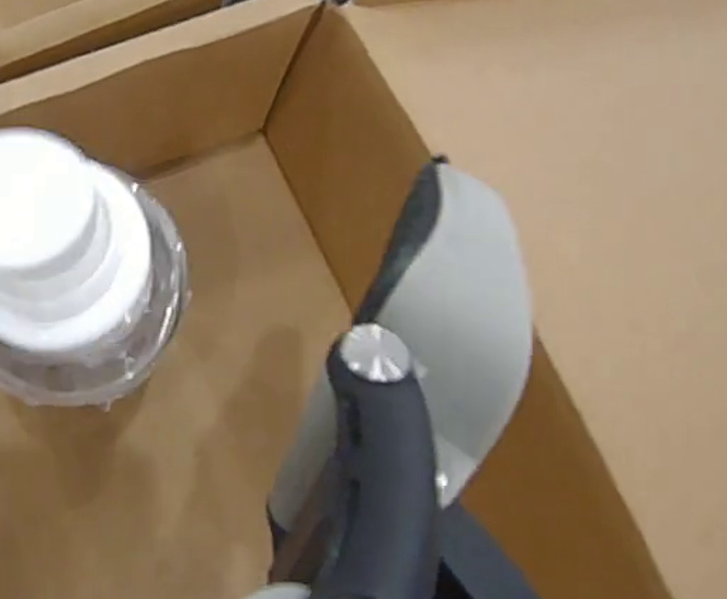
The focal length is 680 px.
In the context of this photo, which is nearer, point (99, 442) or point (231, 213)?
point (99, 442)

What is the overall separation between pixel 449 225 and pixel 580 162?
0.299ft

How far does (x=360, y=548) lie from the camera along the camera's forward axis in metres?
0.075

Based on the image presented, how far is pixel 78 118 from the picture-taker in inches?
5.77

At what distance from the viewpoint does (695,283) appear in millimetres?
194

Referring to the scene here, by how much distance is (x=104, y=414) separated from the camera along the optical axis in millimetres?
187

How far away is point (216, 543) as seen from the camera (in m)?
0.192

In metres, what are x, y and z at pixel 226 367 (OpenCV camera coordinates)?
(-0.040, 0.020, 0.200)

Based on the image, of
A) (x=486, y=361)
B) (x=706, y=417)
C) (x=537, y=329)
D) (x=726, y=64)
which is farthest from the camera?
(x=726, y=64)

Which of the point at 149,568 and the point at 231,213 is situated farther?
the point at 231,213

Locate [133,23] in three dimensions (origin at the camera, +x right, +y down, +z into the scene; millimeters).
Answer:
(-51, -63, 143)

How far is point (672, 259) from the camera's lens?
0.630 feet

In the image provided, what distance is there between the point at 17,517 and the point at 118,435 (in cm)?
3.5

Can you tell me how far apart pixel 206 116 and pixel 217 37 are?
1.58 inches

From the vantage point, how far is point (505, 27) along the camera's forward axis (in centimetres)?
18.7

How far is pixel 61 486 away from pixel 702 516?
0.484ft

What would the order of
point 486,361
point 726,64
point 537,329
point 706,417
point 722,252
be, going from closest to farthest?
1. point 486,361
2. point 537,329
3. point 706,417
4. point 722,252
5. point 726,64

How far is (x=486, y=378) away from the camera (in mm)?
98

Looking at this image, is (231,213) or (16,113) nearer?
(16,113)

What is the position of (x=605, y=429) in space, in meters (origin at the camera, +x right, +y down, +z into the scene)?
(0.045, 0.025, 0.157)

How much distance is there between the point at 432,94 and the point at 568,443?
78 millimetres

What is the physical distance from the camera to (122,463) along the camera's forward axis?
0.614 feet
